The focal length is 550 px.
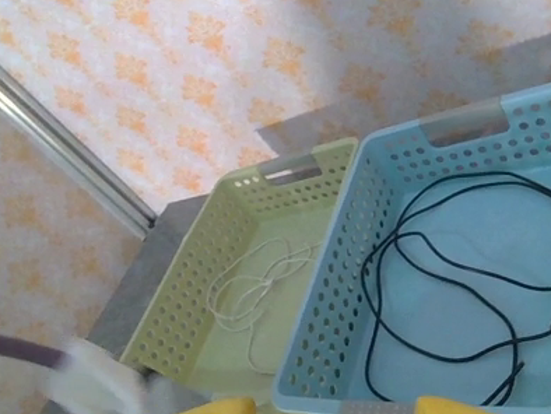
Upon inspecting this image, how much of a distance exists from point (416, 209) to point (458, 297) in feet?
0.422

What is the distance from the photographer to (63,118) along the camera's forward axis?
0.863 m

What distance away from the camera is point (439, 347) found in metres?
0.429

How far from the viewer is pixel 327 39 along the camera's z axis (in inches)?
23.19

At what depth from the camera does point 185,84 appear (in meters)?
0.720

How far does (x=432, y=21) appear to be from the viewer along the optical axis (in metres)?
0.528

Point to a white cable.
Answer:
[252, 286]

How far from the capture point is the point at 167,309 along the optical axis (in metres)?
0.590

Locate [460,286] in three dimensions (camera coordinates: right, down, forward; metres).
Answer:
(0.159, 0.068, 0.454)

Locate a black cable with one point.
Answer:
(453, 265)

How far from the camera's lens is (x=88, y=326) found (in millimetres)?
885

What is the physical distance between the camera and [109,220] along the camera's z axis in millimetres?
947

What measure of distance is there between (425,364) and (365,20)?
343 millimetres

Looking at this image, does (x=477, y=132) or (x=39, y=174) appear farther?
(x=39, y=174)

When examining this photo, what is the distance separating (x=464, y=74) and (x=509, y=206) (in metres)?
0.158

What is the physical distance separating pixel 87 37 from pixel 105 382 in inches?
23.78

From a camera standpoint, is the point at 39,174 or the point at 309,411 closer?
the point at 309,411

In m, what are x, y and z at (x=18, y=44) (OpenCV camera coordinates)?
(-0.340, -0.218, 0.771)
